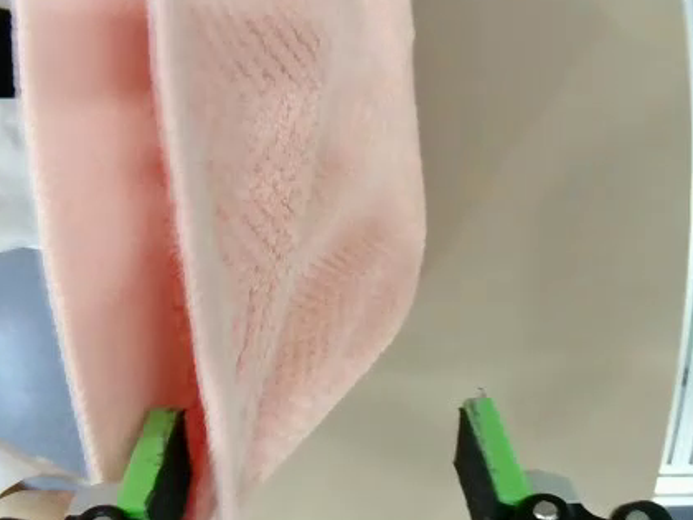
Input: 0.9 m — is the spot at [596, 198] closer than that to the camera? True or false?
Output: true
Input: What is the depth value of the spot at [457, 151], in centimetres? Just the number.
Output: 47.8
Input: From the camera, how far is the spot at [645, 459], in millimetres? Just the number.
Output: 490
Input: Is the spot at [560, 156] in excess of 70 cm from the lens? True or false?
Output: false
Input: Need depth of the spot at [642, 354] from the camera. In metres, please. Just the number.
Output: 0.472
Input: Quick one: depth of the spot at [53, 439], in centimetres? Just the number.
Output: 184.1
